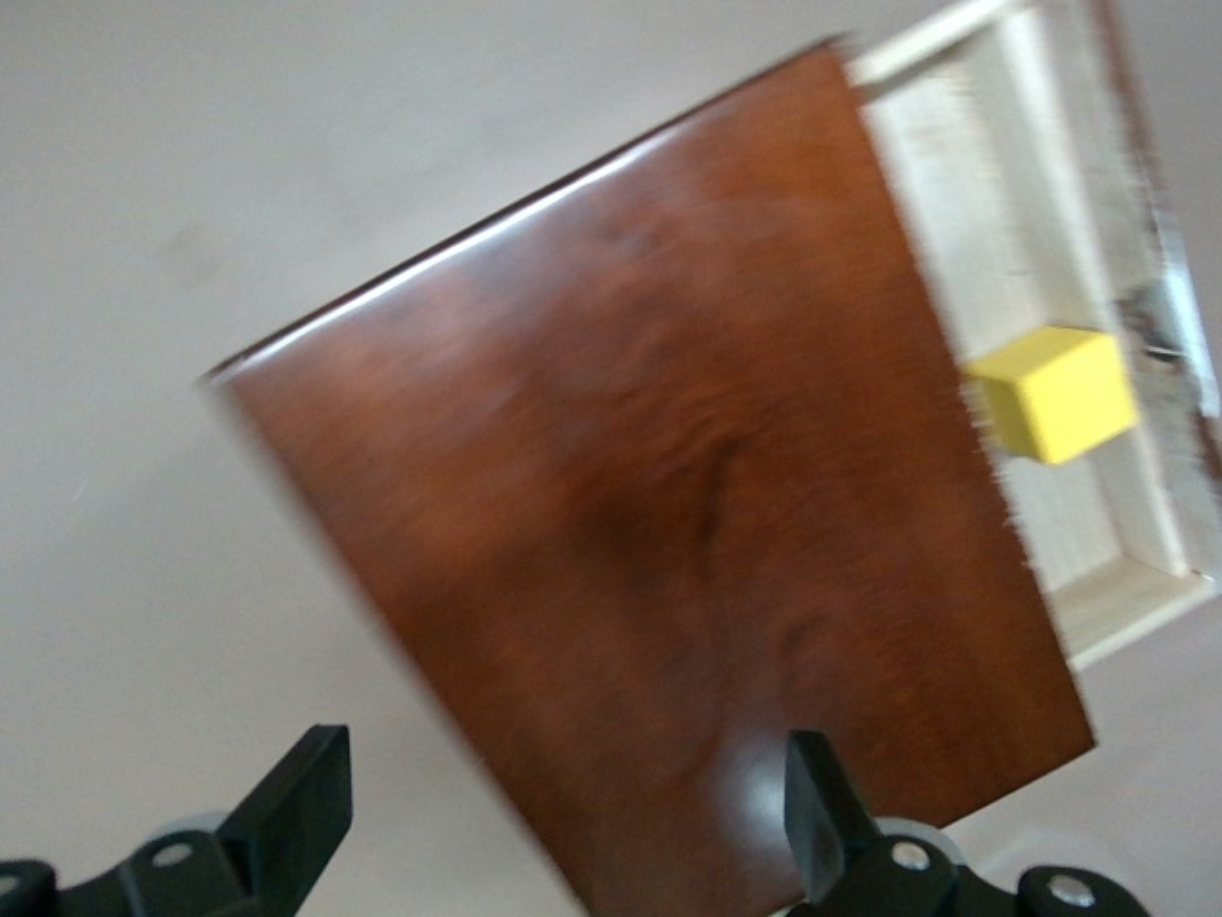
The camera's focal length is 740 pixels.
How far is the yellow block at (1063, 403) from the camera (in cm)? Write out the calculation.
True span ~ 6.2 cm
Opposite edges: (1029, 334), (1086, 449)
Apparent span = sqrt((1086 - 1029)**2 + (449 - 334)**2) = 128 px
Distance = focal length * true span / apparent span = 740 * 6.2 / 128 = 35.8 cm
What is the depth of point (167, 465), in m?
0.470
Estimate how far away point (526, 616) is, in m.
0.300
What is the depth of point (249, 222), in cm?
43.8
